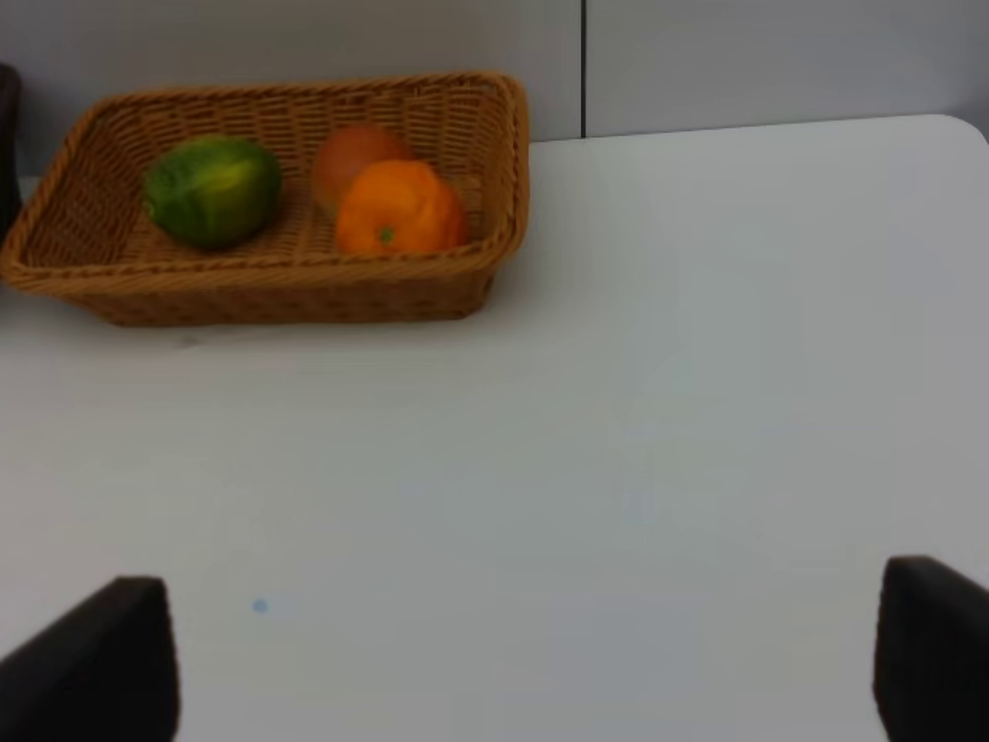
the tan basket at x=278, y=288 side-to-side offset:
Left: 121 mm
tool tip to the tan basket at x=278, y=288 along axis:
397 mm
